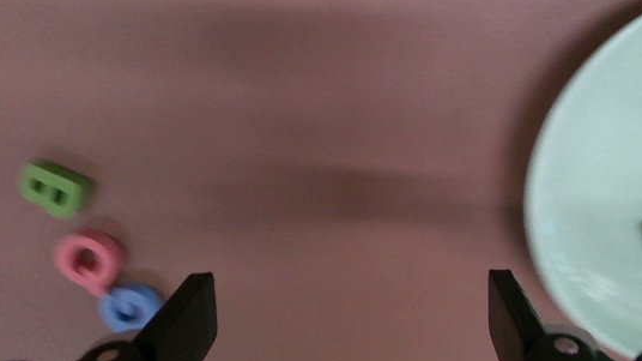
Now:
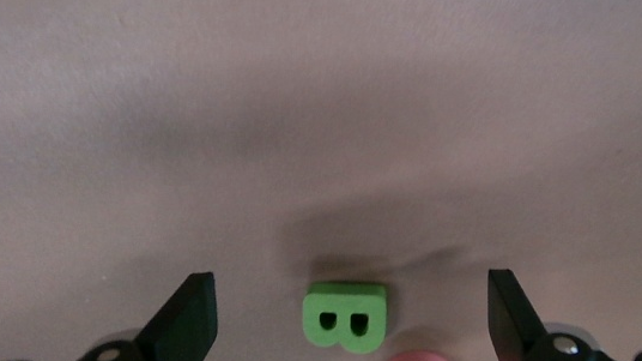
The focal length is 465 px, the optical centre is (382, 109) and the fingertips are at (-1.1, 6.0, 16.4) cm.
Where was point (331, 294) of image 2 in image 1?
[45, 170]
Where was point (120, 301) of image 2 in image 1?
out of view
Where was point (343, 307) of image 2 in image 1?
[50, 181]
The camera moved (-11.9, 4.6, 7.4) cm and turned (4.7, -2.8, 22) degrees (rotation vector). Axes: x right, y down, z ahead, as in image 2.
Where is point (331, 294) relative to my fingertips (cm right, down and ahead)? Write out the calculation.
Same point in image 1: (45, 170)
Lens distortion: small
With the camera's turn undone = (45, 170) rotated by (-4.7, 2.8, -22) degrees = (124, 323)
Disparity in x = 124 - 331 = -207 px
Pixels from centre = 124 - 382 = -258 px
Depth = (focal length * move right - pixels from centre * move ahead) / disparity = (465 * (-11.9) - (-258) * 7.4) / (-207) = (-5533.5 - (-1909.2)) / (-207) = -3624.3 / (-207) = 17.5 cm
Right of the camera = (x - centre x) * depth / focal length = (331 - 382) * 17.5 / 465 = -1.9 cm
Down from the camera = (y - centre y) * depth / focal length = (294 - 109) * 17.5 / 465 = 7.0 cm
Offset = (right, down, depth) - fingertips = (-1.9, 7.0, 17.5) - (-1.1, 6.0, 16.4) = (-0.8, 1.0, 1.1) cm
Between the fingers? maybe
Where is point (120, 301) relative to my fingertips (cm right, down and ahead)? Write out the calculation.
Same point in image 1: out of view, so can't triangulate
Estimated depth: about 17.9 cm
Right of the camera: about -10.2 cm
Down from the camera: about 7.5 cm
Offset = (right, down, depth) - fingertips = (-10.2, 7.5, 17.9) - (-1.1, 6.0, 16.4) = (-9.1, 1.5, 1.5) cm
Between the fingers? no
